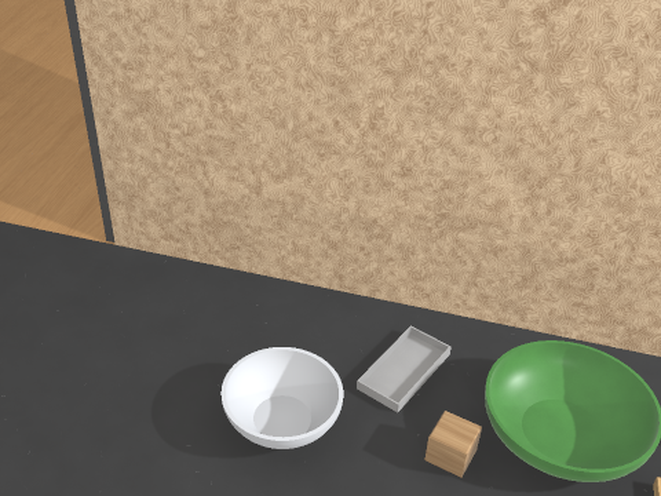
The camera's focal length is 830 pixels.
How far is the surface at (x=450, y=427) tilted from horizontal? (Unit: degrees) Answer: 0°
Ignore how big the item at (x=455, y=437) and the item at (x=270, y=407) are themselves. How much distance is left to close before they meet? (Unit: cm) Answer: 7.7 centimeters
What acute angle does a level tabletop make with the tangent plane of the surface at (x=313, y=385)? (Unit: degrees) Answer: 50°
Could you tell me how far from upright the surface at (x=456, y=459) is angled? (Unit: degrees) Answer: 0°
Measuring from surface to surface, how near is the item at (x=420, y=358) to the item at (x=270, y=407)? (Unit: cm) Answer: 3.2 centimeters
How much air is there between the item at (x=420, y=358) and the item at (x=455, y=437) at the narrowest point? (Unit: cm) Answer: 4.3 centimeters
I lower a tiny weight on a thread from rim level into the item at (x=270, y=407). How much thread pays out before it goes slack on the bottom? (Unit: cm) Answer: 3.6 centimeters
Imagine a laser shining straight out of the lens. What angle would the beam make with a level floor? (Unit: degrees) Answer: 39°
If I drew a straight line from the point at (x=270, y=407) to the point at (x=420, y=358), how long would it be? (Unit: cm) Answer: 15.8 centimeters
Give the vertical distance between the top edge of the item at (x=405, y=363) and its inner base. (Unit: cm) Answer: 0.9 centimeters
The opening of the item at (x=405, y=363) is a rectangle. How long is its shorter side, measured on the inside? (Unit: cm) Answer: 4.3 centimeters
